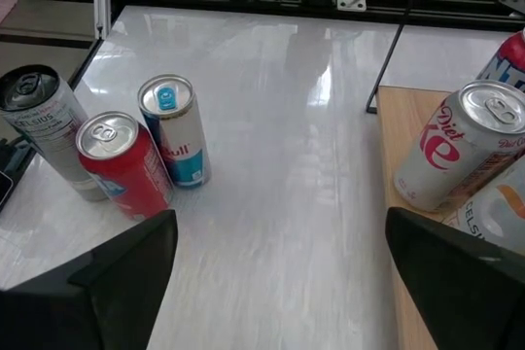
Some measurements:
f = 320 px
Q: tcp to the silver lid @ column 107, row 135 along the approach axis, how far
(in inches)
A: Approximately 6.6 in.
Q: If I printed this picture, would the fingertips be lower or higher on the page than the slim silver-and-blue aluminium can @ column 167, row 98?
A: In the picture, the fingertips appear lower than the slim silver-and-blue aluminium can @ column 167, row 98.
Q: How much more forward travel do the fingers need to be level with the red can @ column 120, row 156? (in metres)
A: 0.154 m more.
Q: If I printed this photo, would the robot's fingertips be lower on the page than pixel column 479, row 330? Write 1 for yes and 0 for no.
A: 0.
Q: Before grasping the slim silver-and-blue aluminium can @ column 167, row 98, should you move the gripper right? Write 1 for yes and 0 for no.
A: 0
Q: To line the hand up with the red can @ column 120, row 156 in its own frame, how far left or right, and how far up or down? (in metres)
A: To line the gripper up with the red can @ column 120, row 156 in its own frame, it should move 0.120 m to the left and 0.021 m down.
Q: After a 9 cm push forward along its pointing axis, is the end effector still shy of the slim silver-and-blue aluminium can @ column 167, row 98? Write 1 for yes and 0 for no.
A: 1
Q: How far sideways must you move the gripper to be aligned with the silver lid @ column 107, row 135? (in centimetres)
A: Something like 13.5 cm to the left.
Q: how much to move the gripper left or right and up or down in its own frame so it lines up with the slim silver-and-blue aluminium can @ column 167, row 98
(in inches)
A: Move the gripper 3.3 in to the left and 0.8 in up.
